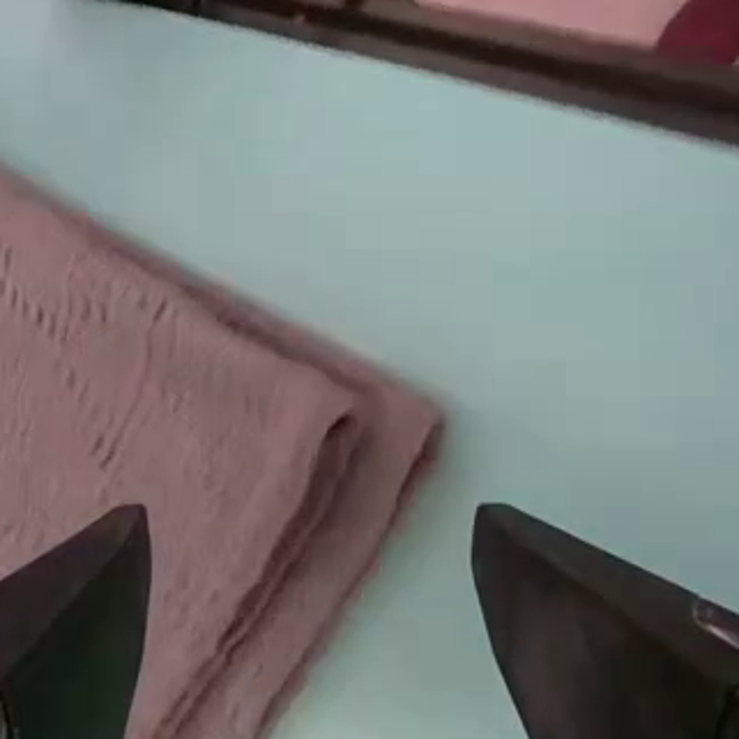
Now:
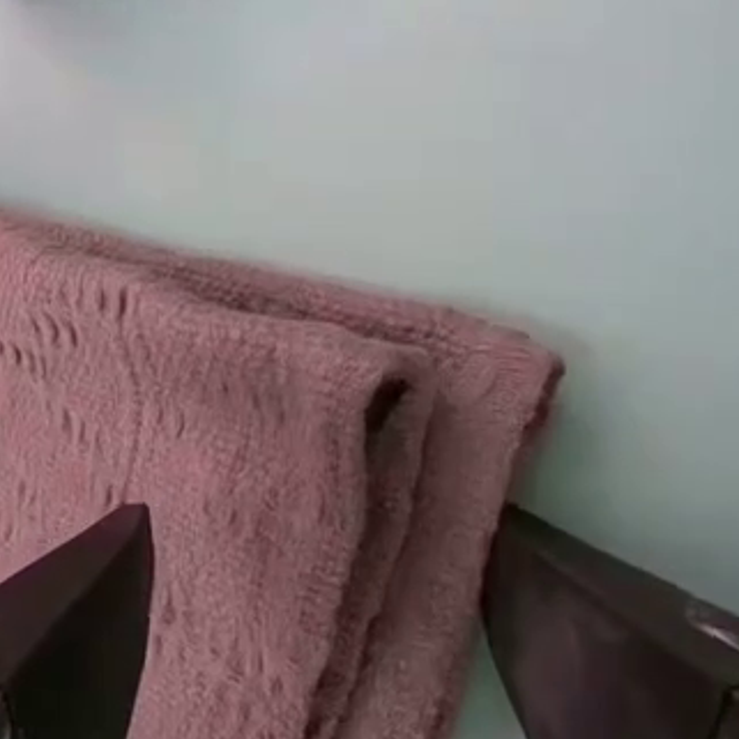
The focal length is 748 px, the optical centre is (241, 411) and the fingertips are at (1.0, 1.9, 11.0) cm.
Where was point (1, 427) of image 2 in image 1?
[3, 367]
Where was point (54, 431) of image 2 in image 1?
[57, 382]
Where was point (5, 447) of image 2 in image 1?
[4, 385]
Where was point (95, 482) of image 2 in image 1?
[88, 430]
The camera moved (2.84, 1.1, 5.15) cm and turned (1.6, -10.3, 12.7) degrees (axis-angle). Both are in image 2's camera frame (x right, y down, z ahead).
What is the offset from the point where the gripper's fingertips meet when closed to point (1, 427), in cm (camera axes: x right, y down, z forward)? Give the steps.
In image 1: (3, 367)
Lens distortion: small
Corrected for the turn = (3, 367) rotated by (-1.6, 10.3, -12.7) degrees = (142, 426)
Shift in x = 142 - 1 = 141 px
Pixels from centre = 142 - 241 = -99 px
Depth = (focal length * move right - pixels from centre * move ahead) / shift = (748 * 2.84 - (-99) * 5.15) / 141 = (2124.32 - (-509.85)) / 141 = 2634.17 / 141 = 18.7 cm
Right of the camera = (x - centre x) * depth / focal length = (1 - 241) * 18.7 / 748 = -6.0 cm
Down from the camera = (y - centre y) * depth / focal length = (427 - 411) * 18.7 / 748 = 0.4 cm
Offset = (right, down, depth) - fingertips = (-6.0, 0.4, 18.7) - (1.0, 1.9, 11.0) = (-7.0, -1.5, 7.7) cm
Between the fingers? no
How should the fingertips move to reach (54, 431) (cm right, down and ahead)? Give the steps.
In image 1: (57, 382)
Lens distortion: small
Corrected for the turn = (57, 382) rotated by (-1.6, 10.3, -12.7) degrees = (194, 429)
Shift in x = 194 - 54 = 140 px
Pixels from centre = 194 - 241 = -47 px
Depth = (focal length * move right - pixels from centre * move ahead) / shift = (748 * 2.84 - (-47) * 5.15) / 140 = (2124.32 - (-242.05)) / 140 = 2366.37 / 140 = 16.9 cm
Right of the camera = (x - centre x) * depth / focal length = (54 - 241) * 16.9 / 748 = -4.2 cm
Down from the camera = (y - centre y) * depth / focal length = (431 - 411) * 16.9 / 748 = 0.5 cm
Offset = (right, down, depth) - fingertips = (-4.2, 0.5, 16.9) - (1.0, 1.9, 11.0) = (-5.2, -1.4, 5.9) cm
Between the fingers? no
